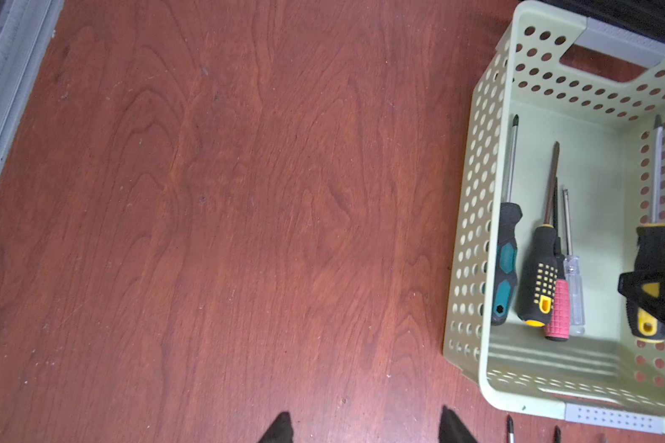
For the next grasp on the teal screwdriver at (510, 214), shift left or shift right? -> right
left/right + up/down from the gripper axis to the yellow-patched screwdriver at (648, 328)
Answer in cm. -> right: 21.3; down: 5.5
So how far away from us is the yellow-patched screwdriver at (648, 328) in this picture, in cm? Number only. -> 21.5
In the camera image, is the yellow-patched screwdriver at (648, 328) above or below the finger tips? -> above
